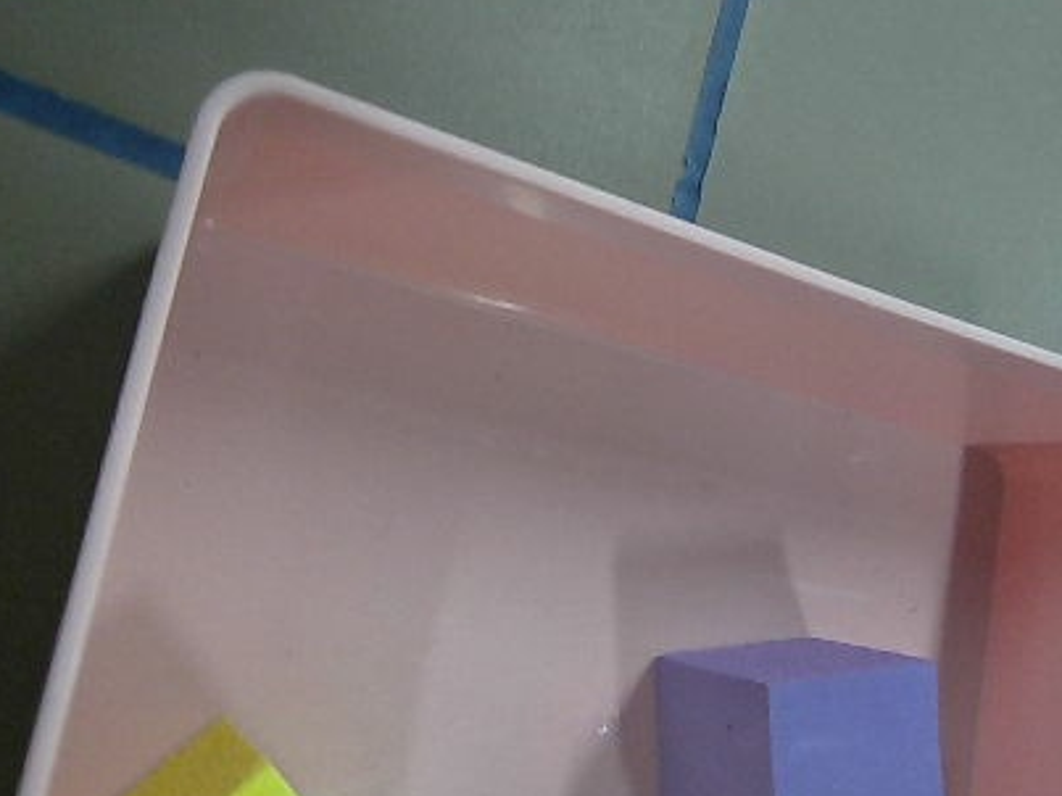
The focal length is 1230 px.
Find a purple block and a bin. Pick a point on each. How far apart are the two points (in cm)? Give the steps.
Purple block: at (797, 768), depth ~ 32.7 cm
Bin: at (707, 243), depth ~ 28.2 cm
Gap across the image ~ 14.0 cm
Depth gap = 32.7 - 28.2 = 4.5 cm
Total distance = sqrt(gap across the image**2 + depth gap**2) = sqrt(14.0**2 + 4.5**2) = 14.7 cm
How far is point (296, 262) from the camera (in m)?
0.335
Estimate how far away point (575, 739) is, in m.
0.361
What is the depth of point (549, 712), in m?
0.358
